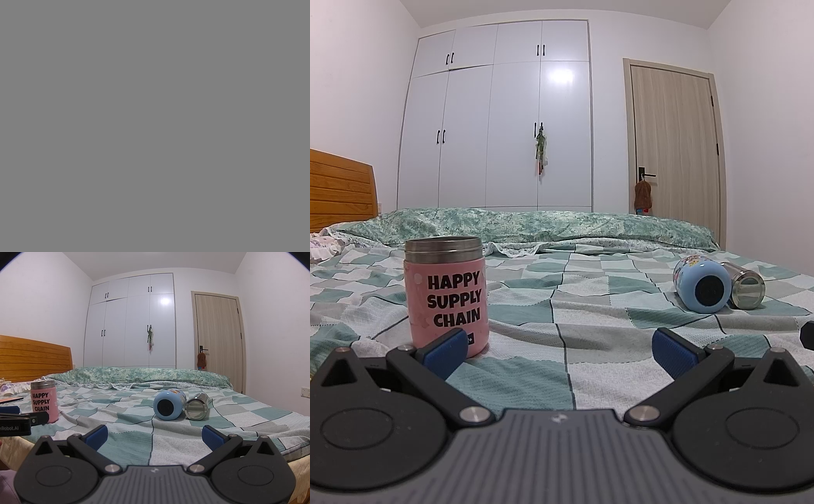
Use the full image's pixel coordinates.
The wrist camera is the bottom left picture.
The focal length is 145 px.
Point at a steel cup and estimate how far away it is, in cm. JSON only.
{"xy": [197, 408], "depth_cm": 37.1}
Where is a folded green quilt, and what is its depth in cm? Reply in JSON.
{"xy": [135, 374], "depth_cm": 121.7}
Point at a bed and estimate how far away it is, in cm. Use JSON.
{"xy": [252, 418], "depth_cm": 31.2}
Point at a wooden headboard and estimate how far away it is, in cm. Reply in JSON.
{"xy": [34, 360], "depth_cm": 125.6}
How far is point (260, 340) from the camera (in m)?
1.61
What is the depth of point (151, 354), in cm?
231.5
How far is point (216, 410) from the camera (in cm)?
45.3
